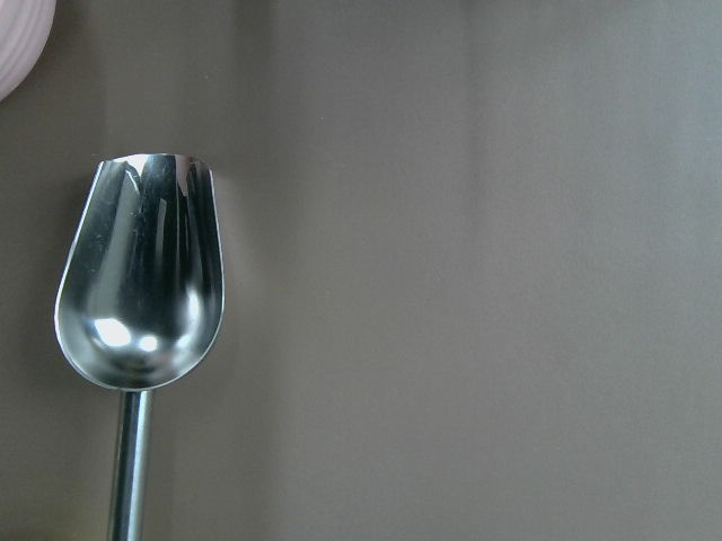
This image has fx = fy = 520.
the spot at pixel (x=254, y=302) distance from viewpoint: 0.345 m
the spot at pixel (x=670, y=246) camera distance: 0.345 m
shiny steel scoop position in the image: (x=141, y=283)
